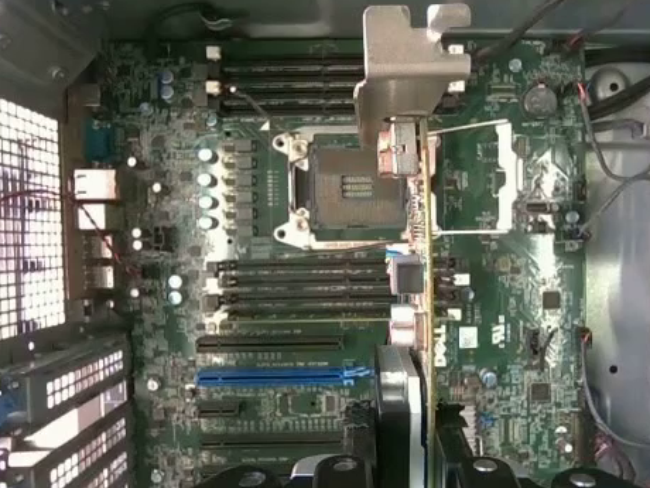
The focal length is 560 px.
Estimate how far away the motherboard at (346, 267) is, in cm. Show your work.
Real size ≈ 30.1 cm
Edges: (88, 274), (582, 262)
Apparent size = sqrt((582 - 88)^2 + (274 - 262)^2) = 494 px
Depth = focal length * real size / apparent size = 560 * 30.1 / 494 = 34.1 cm
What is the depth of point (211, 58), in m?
0.323
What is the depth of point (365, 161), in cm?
34.2
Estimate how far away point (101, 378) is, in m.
0.304
